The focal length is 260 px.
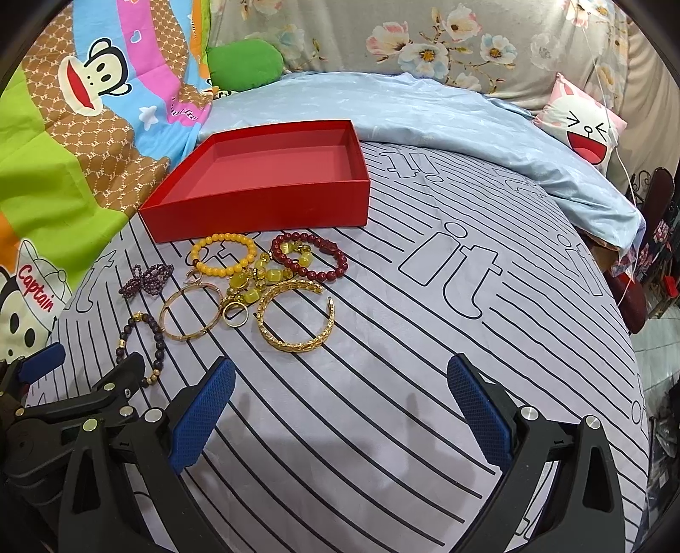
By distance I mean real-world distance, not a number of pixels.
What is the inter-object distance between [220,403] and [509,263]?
0.883 feet

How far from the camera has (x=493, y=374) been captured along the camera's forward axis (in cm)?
15.9

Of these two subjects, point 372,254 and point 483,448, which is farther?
point 372,254

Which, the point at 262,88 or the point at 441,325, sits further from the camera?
the point at 262,88

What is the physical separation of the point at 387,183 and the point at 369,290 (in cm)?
18.0

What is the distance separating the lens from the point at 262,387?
6.20 inches

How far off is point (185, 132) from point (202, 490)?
597 mm

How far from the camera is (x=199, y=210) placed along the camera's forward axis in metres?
0.229

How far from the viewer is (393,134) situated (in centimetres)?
40.3

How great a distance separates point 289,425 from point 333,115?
1.656ft

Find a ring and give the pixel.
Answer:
(235, 314)

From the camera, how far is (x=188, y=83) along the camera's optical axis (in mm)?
506

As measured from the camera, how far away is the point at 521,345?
0.562 ft

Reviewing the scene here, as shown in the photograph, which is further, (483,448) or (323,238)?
(323,238)

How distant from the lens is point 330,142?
40.2cm

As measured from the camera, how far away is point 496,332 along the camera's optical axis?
0.180 m

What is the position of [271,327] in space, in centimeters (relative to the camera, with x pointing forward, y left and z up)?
(18.7, 5.1, -3.0)

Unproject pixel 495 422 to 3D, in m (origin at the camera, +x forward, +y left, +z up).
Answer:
(0.066, -0.049, -0.044)
